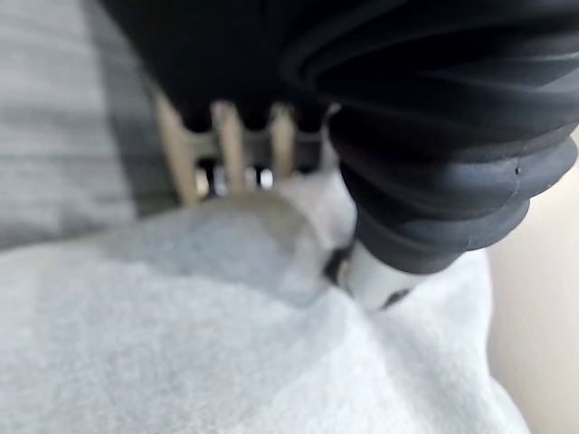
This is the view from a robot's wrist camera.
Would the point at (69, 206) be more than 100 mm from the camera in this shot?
Yes
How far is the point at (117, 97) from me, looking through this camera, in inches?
I'd say 14.6 in.
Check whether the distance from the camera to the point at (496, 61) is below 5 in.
Yes
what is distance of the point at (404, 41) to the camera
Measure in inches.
Roughly 2.3 in.
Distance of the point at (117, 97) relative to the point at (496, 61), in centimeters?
About 44.0 cm, straight-line.
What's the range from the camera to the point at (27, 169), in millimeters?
The point at (27, 169) sits about 276 mm away.
